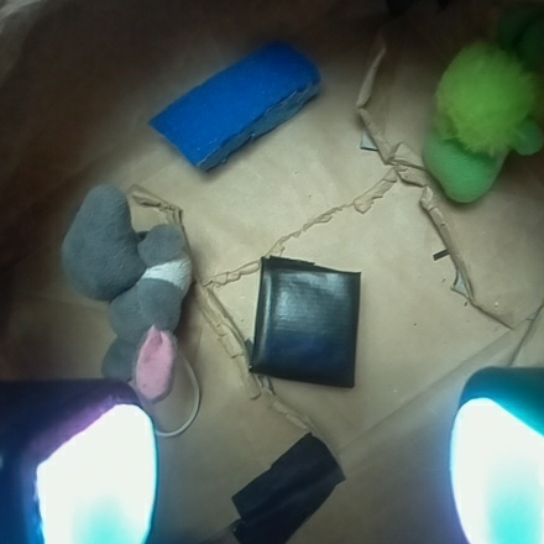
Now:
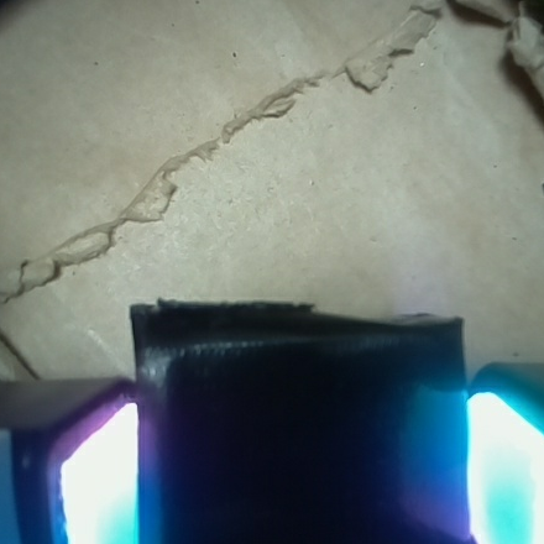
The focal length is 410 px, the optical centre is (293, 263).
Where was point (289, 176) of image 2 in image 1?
[328, 246]
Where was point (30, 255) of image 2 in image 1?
[229, 269]
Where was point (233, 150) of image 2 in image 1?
[306, 234]
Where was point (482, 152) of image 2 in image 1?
[407, 240]
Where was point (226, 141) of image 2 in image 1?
[304, 231]
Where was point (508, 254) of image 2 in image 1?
[414, 282]
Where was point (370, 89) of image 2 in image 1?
[363, 212]
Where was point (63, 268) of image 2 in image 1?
[241, 276]
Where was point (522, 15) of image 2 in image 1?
[428, 186]
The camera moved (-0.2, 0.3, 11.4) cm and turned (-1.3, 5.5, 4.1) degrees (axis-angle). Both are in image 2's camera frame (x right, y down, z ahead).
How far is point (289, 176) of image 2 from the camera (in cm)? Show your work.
In image 1: (328, 246)
Lens distortion: small
Corrected for the turn = (328, 246) rotated by (1.3, -5.5, -4.1) degrees = (287, 236)
Shift in y = 236 − 176 = 60 px
Pixels from centre = 236 − 263 = -27 px
Depth = (focal length × move down − pixels from centre × move ahead) ÷ shift = (410 × 0.3 − (-27) × 11.4) ÷ 60 = (123 − (-307.8)) ÷ 60 = 430.8 ÷ 60 = 7.2 cm
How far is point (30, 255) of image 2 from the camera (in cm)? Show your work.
In image 1: (229, 269)
Lens distortion: too large to triangulate
Depth by eye ≈ 6.7 cm
